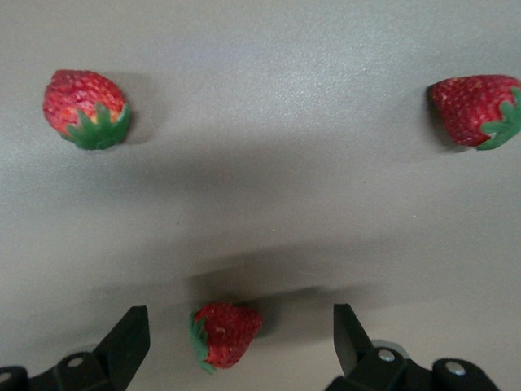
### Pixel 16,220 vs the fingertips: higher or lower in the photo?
higher

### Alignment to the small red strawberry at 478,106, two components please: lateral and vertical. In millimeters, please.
right: 97 millimeters, then up: 100 millimeters

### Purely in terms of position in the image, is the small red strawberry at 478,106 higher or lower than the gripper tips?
higher

